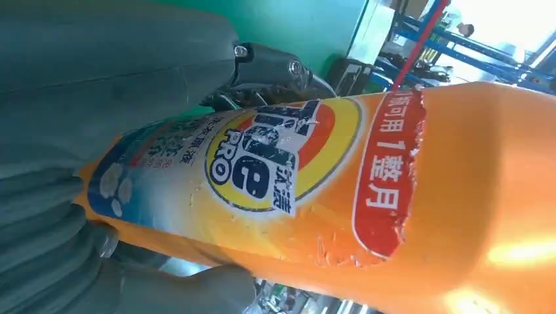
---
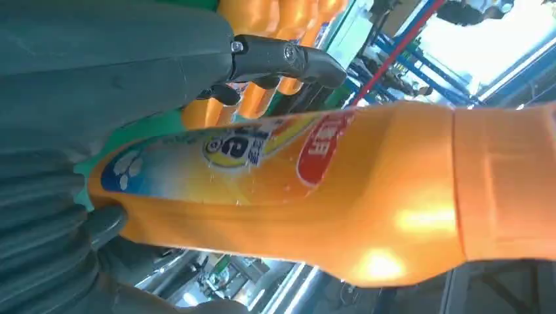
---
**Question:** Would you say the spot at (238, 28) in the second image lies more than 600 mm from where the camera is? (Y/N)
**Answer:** N

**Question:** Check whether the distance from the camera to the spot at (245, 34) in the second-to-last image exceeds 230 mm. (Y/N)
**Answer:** Y

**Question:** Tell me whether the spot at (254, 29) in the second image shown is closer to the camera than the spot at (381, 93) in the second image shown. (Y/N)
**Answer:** Y

